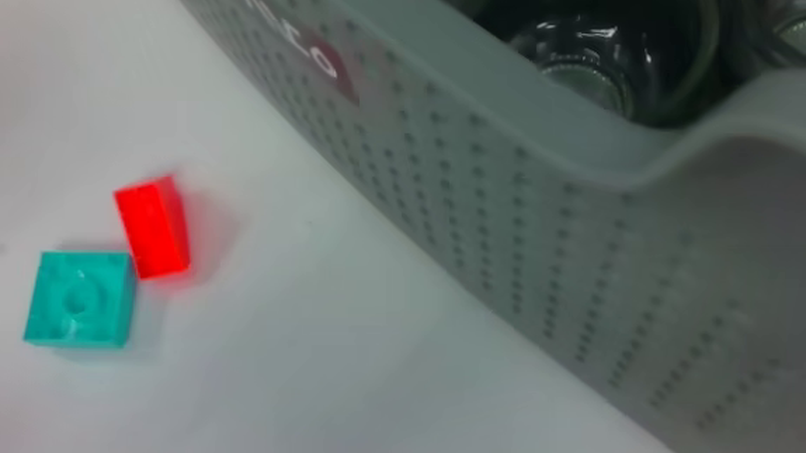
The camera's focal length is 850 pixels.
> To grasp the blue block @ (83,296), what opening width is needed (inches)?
1.3 inches
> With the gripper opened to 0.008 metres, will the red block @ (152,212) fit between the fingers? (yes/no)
no
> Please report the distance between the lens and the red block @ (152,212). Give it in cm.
27.8 centimetres
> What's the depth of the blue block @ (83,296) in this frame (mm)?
281 millimetres
